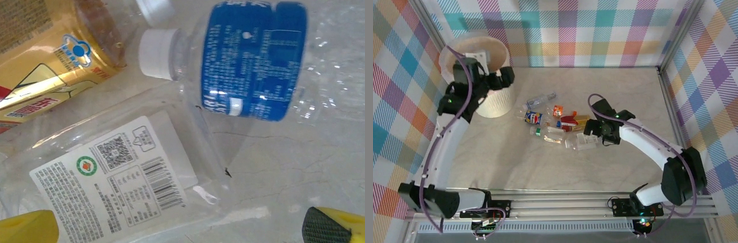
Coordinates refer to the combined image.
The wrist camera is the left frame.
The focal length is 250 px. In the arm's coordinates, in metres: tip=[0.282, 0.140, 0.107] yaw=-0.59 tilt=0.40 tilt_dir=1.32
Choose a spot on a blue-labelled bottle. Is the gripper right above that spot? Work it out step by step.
Blue-labelled bottle: at (255, 58)
Going straight down, the gripper lands at: (191, 184)
Offset right in the picture ≈ 0.031 m
Offset up in the picture ≈ 0.065 m
Picture right, in the arm's axes = (cos(yaw), sin(yaw)) = (cos(-0.59), sin(-0.59)) = (0.831, -0.556)
Picture up, in the arm's axes = (-sin(yaw), cos(yaw)) = (0.556, 0.831)
Move = offset right × picture right + offset up × picture up = 0.031 × (0.831, -0.556) + 0.065 × (0.556, 0.831) = (0.062, 0.037) m
New position = tip + move = (0.282, 0.140) + (0.062, 0.037) = (0.344, 0.177) m
Distance to move = √(0.062² + 0.037²) = 0.072 m
Lined up (within 0.02 m)? 0.072 ≥ 0.02, so no
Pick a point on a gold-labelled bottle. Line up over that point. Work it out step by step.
Gold-labelled bottle: at (46, 27)
Going straight down, the gripper lands at: (191, 184)
Offset right in the picture ≈ -0.071 m
Offset up in the picture ≈ 0.085 m
Picture right, in the arm's axes = (cos(yaw), sin(yaw)) = (cos(-0.59), sin(-0.59)) = (0.831, -0.556)
Picture up, in the arm's axes = (-sin(yaw), cos(yaw)) = (0.556, 0.831)
Move = offset right × picture right + offset up × picture up = -0.071 × (0.831, -0.556) + 0.085 × (0.556, 0.831) = (-0.012, 0.110) m
New position = tip + move = (0.282, 0.140) + (-0.012, 0.110) = (0.270, 0.250) m
Distance to move = √((-0.012)² + 0.110²) = 0.111 m
Lined up already (within 0.02 m)? 0.111 ≥ 0.02, so no
